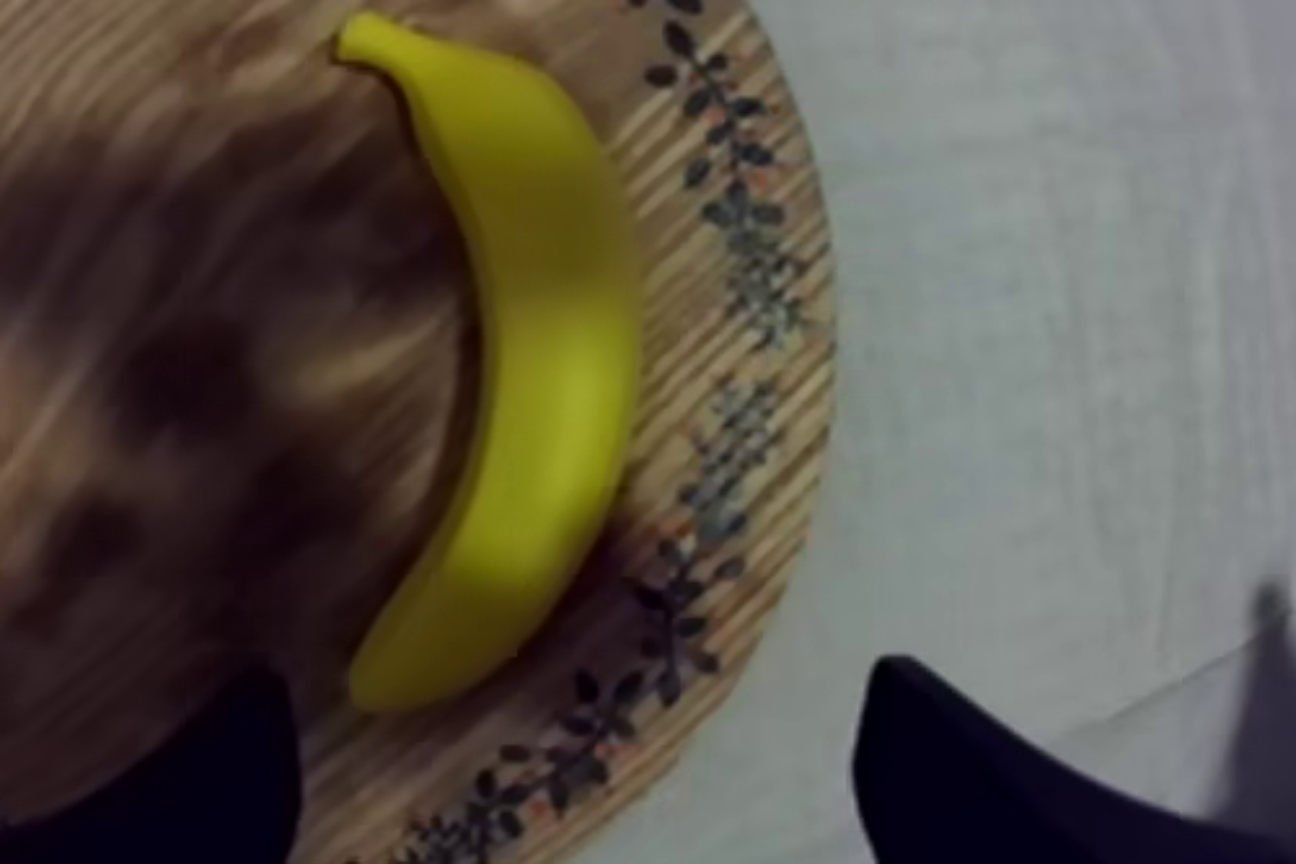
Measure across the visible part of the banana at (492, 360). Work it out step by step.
Real size ~ 14.0 cm
Opposite edges: (486, 53), (498, 666)
Apparent size = sqrt((498 - 486)**2 + (666 - 53)**2) = 613 px
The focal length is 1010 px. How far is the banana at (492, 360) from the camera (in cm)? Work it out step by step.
Distance = focal length * real size / apparent size = 1010 * 14.0 / 613 = 23.1 cm
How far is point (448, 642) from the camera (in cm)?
22.1
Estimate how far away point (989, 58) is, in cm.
24.9
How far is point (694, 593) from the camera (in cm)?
23.7
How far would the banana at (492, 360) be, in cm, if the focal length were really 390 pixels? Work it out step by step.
Distance = focal length * real size / apparent size = 390 * 14.0 / 613 = 8.9 cm
